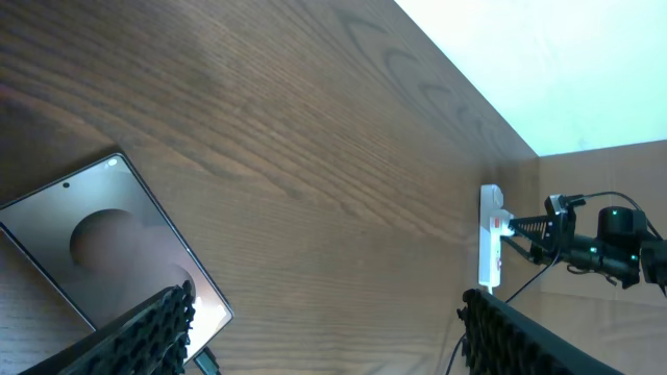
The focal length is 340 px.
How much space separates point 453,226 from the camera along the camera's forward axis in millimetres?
619

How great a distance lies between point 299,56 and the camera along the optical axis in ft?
1.247

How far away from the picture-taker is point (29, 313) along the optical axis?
8.14 inches

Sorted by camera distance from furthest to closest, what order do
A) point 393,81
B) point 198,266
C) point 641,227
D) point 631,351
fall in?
1. point 631,351
2. point 641,227
3. point 393,81
4. point 198,266

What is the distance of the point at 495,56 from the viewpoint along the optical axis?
0.638m

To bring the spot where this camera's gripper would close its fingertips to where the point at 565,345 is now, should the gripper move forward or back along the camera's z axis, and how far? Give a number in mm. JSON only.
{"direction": "back", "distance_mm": 32}

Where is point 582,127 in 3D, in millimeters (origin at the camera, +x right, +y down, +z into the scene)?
(632, -156, 862)

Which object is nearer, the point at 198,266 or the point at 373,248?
the point at 198,266

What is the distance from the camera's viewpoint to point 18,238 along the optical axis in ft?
0.653

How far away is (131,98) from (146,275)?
13.4 cm

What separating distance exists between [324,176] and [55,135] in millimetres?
245

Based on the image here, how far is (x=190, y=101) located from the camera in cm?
28.8

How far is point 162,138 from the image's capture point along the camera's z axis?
27.0 centimetres

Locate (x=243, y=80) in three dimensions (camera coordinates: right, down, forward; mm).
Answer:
(-90, -104, 326)

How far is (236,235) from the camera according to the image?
310 mm

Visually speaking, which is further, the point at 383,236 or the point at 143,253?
the point at 383,236

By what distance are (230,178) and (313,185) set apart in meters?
0.100

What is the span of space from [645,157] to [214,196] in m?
1.086

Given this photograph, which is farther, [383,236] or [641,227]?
[641,227]

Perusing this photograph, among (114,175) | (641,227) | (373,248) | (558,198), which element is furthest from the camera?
(558,198)

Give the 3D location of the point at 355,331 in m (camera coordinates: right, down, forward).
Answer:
(0.024, 0.176, 0.414)

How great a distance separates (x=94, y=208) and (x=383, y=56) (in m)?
0.412

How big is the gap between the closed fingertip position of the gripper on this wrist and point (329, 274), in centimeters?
30.1

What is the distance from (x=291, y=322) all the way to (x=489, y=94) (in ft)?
2.206

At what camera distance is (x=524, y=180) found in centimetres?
94.6

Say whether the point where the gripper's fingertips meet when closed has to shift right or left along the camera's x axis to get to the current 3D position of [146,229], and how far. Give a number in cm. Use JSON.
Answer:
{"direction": "left", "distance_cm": 13.8}

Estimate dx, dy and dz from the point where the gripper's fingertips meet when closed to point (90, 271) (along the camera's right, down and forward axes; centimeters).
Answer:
(-16.3, 2.2, 12.7)
